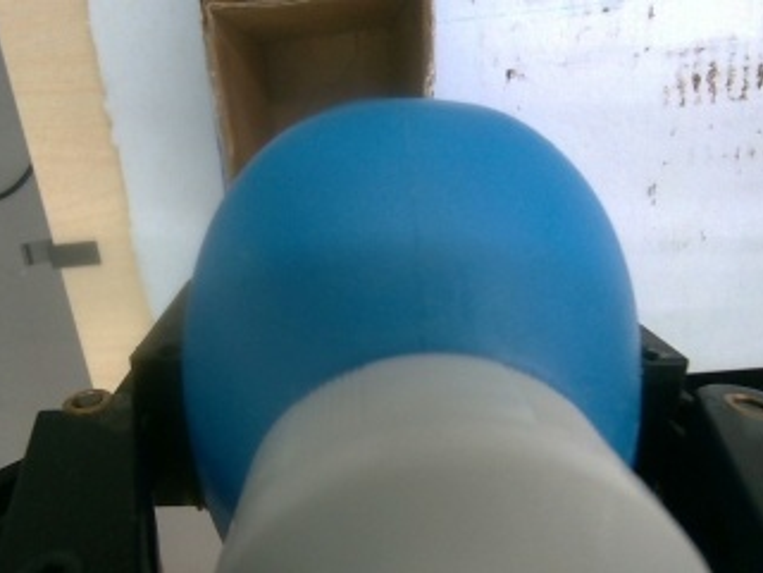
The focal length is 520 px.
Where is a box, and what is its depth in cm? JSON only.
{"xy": [306, 53], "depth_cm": 37.3}
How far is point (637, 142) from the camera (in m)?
0.388
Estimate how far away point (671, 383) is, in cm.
8.5
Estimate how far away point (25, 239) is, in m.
1.111
